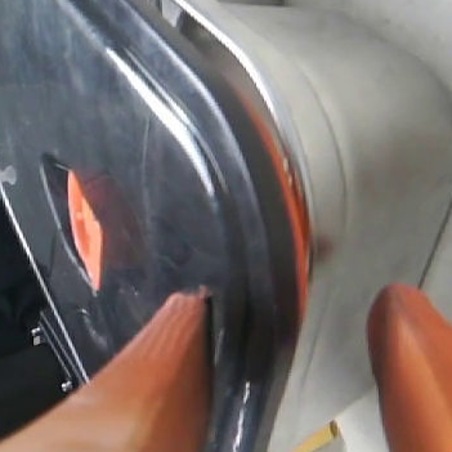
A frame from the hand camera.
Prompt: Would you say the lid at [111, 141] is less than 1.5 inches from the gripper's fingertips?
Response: No

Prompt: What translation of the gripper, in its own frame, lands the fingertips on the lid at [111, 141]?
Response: 1.7 inches left / 1.0 inches up / 1.4 inches forward

